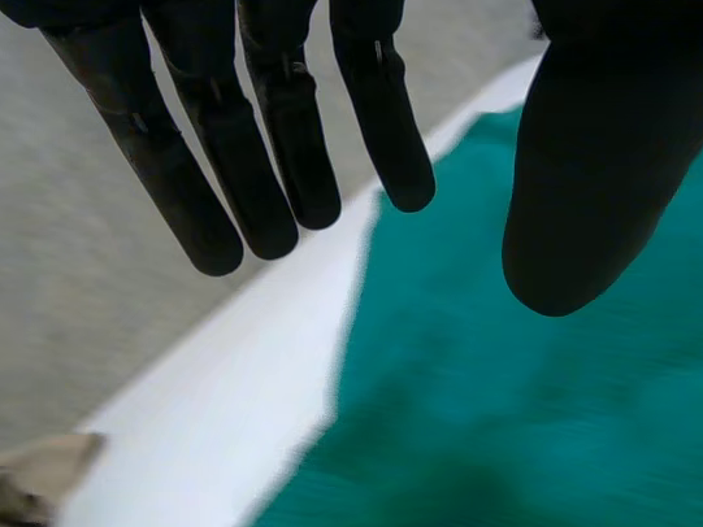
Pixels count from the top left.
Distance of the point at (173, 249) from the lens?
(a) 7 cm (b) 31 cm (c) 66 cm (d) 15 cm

c

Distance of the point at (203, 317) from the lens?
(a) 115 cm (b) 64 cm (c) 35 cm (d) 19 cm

b

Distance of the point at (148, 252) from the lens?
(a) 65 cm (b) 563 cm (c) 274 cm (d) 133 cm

a

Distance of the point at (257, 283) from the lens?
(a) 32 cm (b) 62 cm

b

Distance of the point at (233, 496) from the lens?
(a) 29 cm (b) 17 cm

a

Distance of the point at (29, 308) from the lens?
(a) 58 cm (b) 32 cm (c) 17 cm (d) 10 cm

a

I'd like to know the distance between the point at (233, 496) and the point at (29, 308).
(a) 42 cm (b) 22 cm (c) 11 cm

a

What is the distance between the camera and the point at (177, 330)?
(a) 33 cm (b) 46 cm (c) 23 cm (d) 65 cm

d

